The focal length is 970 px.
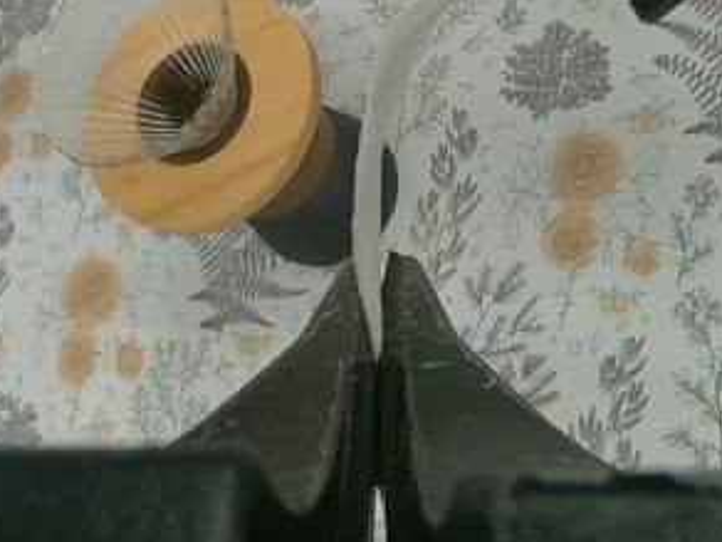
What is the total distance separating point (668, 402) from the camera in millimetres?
471

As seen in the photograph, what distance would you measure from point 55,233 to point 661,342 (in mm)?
388

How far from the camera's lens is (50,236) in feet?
2.10

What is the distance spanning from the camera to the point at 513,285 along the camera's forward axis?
513mm

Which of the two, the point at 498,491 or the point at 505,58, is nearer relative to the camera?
the point at 498,491

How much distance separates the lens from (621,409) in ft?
1.57

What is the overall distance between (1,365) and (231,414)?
583 millimetres

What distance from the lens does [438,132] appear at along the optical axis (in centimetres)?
55.0

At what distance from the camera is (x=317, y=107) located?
16.74 inches

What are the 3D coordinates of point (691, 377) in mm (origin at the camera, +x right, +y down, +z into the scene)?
(159, 51, 469)

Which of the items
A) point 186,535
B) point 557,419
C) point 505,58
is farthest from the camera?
point 505,58

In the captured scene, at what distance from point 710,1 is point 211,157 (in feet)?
0.93

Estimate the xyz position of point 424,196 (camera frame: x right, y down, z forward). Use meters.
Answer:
(0.036, -0.042, 0.545)

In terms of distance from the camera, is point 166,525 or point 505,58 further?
point 505,58

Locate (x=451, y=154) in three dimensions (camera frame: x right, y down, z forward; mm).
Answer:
(51, -66, 544)

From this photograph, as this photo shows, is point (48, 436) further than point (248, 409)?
Yes

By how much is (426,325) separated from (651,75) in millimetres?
434

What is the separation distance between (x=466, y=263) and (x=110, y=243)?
23.6cm

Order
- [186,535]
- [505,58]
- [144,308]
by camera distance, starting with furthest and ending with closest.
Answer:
1. [144,308]
2. [505,58]
3. [186,535]

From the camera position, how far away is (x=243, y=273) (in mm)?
579

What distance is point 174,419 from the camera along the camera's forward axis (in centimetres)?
57.5

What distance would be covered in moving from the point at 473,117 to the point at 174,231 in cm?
19.7

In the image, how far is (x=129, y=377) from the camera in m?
0.59
